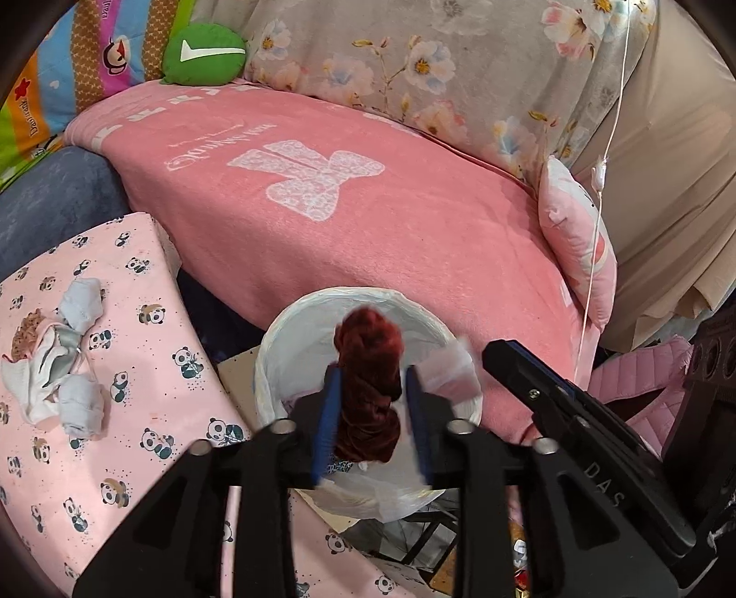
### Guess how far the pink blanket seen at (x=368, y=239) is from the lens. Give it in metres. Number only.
0.373

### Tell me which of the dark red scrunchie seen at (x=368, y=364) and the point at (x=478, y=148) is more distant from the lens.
point at (x=478, y=148)

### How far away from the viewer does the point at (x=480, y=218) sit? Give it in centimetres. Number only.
52.1

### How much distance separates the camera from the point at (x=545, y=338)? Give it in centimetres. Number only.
38.0

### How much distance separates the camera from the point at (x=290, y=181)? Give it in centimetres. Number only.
39.5

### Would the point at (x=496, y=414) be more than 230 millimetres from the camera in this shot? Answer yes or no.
Yes.

